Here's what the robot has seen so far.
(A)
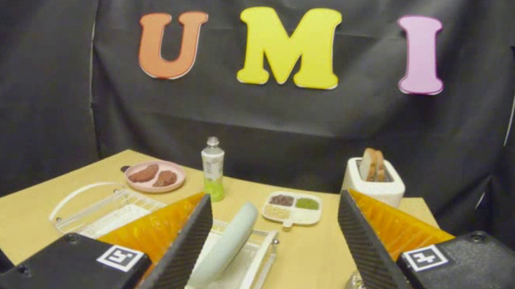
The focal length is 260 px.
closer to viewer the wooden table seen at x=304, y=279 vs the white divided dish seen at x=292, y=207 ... The wooden table
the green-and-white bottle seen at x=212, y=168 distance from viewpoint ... 68 cm
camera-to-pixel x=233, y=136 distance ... 91 cm
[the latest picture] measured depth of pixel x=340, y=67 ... 75 cm
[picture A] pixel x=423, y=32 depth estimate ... 63 cm
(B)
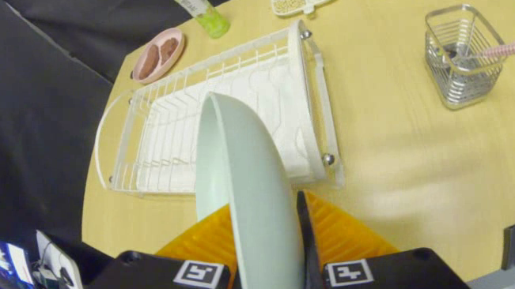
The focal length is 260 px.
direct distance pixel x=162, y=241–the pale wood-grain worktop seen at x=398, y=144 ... 44 cm
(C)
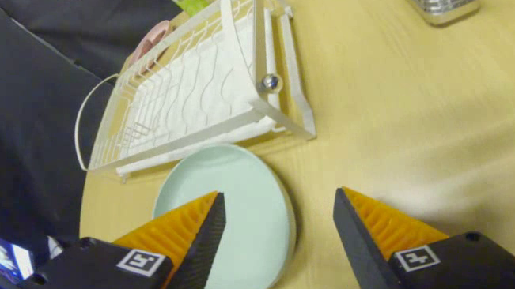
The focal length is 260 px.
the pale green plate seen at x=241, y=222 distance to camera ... 23 cm
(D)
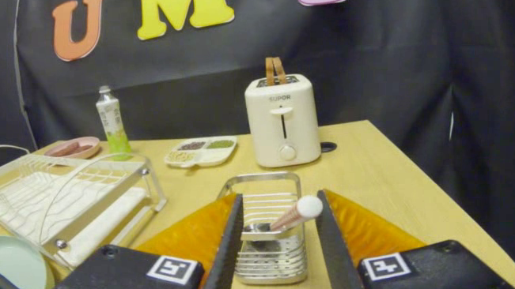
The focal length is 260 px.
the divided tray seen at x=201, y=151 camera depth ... 55 cm
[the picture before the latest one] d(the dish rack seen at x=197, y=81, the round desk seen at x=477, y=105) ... 37 cm
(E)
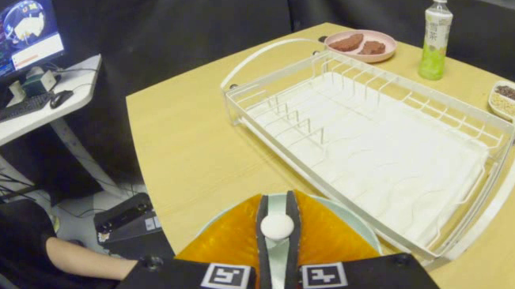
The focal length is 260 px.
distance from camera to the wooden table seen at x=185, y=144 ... 43 cm
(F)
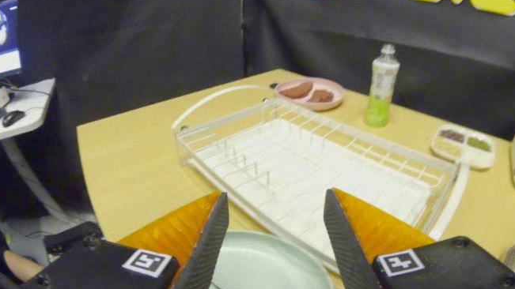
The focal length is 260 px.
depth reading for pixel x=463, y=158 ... 39 cm
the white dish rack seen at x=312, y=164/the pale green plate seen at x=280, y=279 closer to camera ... The pale green plate
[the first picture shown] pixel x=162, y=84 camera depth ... 92 cm
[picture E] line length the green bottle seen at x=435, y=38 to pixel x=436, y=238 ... 44 cm
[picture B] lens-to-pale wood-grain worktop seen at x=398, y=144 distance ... 27 cm
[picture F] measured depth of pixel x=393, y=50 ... 47 cm
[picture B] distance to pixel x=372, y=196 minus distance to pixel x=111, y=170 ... -34 cm
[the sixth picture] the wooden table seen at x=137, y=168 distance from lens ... 44 cm
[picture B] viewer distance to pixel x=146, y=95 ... 60 cm
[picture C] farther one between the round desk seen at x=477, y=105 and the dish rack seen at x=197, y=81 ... The dish rack
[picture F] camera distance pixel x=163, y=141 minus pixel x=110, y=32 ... -19 cm
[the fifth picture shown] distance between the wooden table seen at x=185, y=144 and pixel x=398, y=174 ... 33 cm
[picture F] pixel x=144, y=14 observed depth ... 75 cm
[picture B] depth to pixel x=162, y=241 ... 43 cm
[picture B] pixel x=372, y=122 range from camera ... 30 cm
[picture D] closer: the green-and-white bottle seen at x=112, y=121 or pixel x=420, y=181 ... Pixel x=420, y=181
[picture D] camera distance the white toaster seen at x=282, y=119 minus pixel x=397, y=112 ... -32 cm
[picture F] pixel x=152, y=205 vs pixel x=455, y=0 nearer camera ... Pixel x=152, y=205
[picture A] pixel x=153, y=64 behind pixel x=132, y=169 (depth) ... 13 cm
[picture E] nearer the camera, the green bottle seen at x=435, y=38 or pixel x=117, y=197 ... The green bottle seen at x=435, y=38
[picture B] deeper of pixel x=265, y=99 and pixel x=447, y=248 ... Pixel x=265, y=99
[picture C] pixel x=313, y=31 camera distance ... 27 cm
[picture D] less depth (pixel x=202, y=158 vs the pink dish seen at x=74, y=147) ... Pixel x=202, y=158
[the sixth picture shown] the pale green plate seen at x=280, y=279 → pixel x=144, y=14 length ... 97 cm
